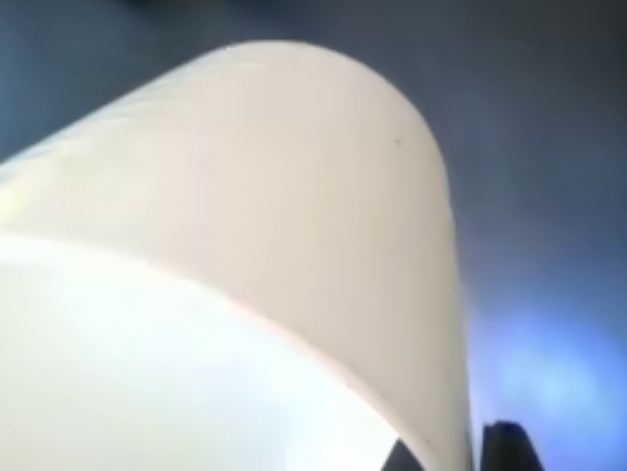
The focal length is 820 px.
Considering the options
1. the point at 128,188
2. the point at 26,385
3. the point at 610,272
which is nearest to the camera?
the point at 128,188

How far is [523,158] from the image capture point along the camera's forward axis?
307 mm

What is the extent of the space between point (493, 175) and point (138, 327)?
21.2cm

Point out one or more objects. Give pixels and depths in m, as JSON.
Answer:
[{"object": "white cup", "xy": [118, 394], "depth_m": 0.121}]

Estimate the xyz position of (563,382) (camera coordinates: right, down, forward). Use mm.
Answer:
(98, 57, 310)

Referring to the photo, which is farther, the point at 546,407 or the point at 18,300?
the point at 546,407

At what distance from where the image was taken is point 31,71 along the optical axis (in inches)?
15.40

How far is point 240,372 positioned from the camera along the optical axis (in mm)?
132

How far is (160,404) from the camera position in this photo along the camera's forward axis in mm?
124

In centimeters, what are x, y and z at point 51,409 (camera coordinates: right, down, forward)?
(-3.3, 2.2, 11.4)

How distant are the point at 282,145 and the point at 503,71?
22.2 centimetres

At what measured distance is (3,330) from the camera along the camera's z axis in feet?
0.363

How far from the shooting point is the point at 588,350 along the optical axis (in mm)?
305

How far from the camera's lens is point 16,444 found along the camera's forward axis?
0.362 feet

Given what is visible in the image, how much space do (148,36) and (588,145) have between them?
0.195 m

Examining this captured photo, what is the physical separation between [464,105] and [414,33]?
0.035 meters

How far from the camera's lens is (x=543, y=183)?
305 millimetres

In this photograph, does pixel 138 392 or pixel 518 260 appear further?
pixel 518 260
